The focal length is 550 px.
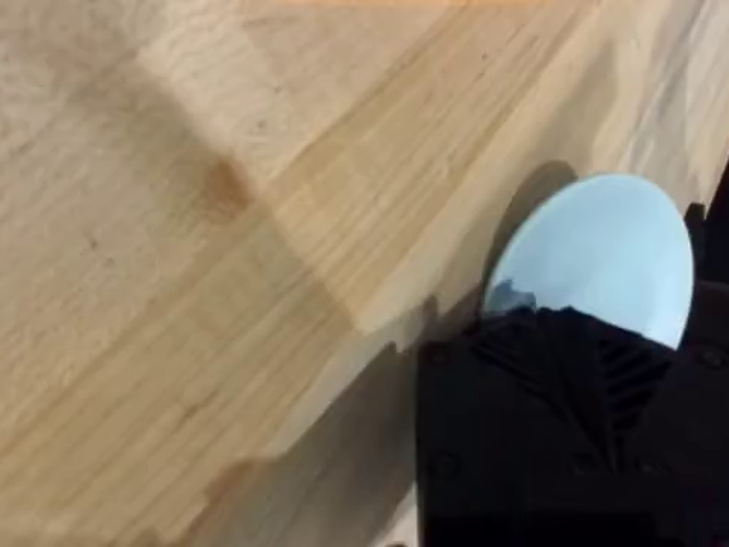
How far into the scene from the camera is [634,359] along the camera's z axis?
0.16m

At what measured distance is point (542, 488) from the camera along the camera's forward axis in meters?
0.11

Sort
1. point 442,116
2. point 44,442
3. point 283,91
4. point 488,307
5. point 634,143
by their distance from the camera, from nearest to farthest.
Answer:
point 44,442
point 283,91
point 442,116
point 488,307
point 634,143

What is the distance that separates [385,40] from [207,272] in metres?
0.07

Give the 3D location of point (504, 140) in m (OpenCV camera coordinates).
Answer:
(0.048, -0.045, 0.185)

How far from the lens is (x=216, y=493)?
0.12 m

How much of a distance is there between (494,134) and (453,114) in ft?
0.08

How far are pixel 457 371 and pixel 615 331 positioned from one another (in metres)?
0.05

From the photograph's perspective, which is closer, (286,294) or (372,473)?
(286,294)

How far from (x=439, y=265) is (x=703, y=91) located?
1.203 ft

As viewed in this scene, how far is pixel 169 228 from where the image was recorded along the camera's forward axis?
0.10 metres

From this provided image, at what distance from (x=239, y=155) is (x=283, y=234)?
0.77 inches

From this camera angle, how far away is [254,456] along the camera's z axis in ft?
0.41

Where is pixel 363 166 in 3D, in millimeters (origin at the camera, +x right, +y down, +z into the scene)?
(0, -26, 134)

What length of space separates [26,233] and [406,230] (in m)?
0.09

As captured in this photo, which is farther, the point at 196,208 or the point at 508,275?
the point at 508,275

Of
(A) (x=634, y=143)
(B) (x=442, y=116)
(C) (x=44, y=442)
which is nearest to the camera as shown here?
(C) (x=44, y=442)

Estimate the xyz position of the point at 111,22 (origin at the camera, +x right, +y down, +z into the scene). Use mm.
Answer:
(-38, -38, 86)

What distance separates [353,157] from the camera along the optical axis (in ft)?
0.43

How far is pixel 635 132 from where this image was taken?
11.65 inches

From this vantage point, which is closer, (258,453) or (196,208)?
(196,208)

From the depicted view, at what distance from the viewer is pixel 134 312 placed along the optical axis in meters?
0.10

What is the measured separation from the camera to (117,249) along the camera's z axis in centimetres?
9.4
